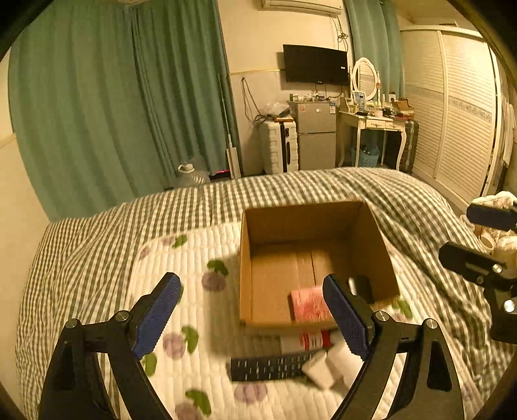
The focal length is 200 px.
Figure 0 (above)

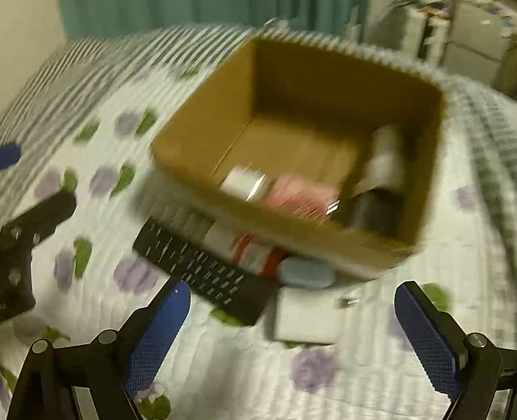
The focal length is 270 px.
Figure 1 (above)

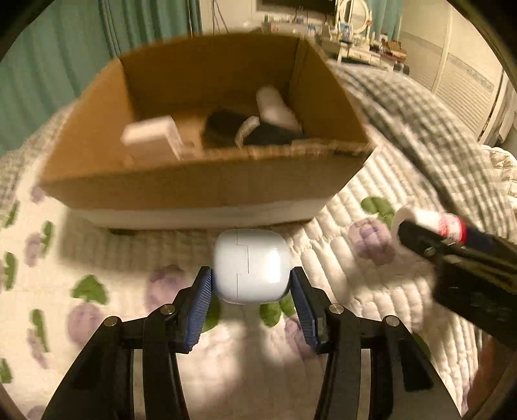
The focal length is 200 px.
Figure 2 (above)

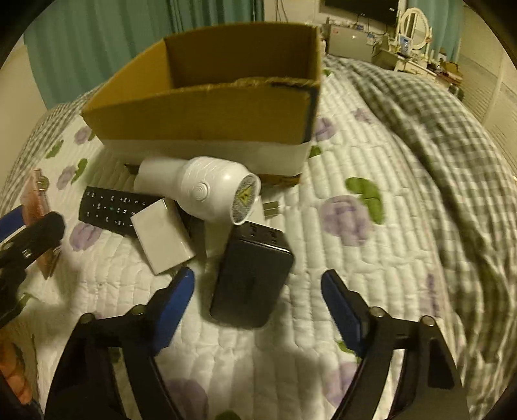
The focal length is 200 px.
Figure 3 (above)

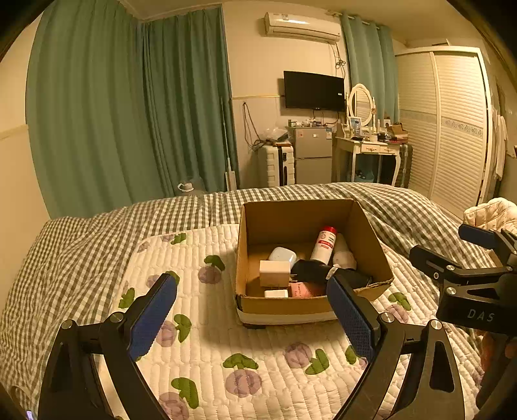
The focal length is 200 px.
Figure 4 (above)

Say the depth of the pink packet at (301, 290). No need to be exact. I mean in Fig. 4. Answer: 13 inches.
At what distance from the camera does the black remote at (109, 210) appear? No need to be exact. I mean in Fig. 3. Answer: 7 inches.
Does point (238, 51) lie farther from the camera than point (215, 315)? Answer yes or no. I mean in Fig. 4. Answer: Yes.
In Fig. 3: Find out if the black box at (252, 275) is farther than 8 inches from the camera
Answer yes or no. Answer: No.
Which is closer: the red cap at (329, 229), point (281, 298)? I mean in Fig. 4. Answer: Point (281, 298).
